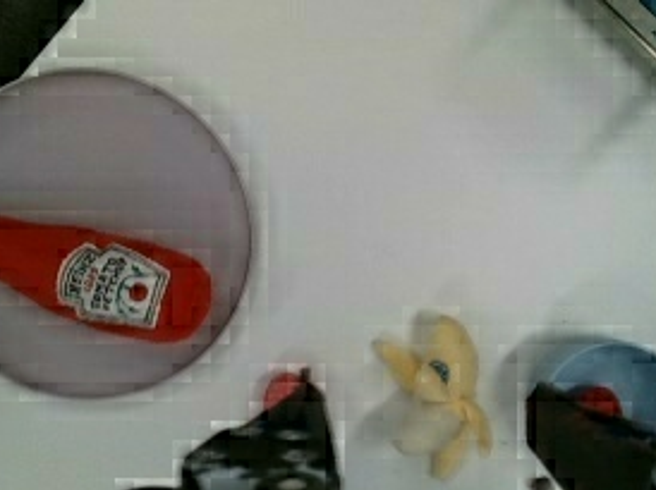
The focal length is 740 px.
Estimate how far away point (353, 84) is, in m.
0.584
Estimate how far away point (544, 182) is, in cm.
58.8
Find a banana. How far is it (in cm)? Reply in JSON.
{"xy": [434, 388], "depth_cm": 56.9}
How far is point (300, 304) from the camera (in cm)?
57.8
